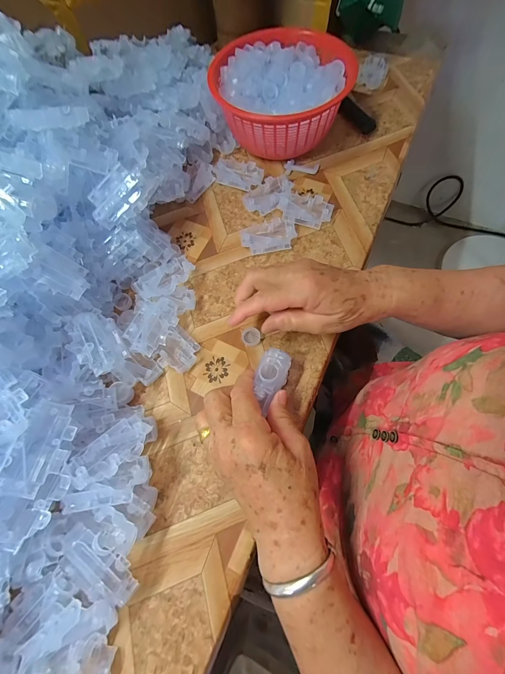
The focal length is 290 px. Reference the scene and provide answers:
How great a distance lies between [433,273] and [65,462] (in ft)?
1.232

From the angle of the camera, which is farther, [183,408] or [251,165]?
[251,165]

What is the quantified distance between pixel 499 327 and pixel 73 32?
24.89 inches

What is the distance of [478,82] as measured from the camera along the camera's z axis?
3.075ft

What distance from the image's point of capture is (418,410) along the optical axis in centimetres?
26.6

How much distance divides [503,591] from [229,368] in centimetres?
24.9

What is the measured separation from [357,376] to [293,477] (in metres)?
0.284

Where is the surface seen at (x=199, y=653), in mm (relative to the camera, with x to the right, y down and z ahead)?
(-43, 254, 233)

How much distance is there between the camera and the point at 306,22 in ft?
1.874

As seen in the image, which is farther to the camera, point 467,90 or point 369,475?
point 467,90

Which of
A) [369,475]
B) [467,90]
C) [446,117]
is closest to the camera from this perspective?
[369,475]

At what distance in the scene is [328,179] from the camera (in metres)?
0.413

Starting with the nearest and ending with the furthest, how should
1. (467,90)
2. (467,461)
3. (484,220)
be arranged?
(467,461), (467,90), (484,220)

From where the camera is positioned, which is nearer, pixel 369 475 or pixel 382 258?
pixel 369 475

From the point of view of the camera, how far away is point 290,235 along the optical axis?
0.366 m

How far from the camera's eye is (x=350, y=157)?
42.8cm

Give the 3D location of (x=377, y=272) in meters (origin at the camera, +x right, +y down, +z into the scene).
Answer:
(0.122, -0.063, 0.284)

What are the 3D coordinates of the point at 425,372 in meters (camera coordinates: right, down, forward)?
(0.169, 0.035, 0.284)

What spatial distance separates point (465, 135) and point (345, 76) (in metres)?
1.082

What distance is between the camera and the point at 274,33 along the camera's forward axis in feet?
1.412

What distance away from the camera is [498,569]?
0.163 meters

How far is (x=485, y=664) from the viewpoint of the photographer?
0.502 feet

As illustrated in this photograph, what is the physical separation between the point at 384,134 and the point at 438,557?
0.526 meters
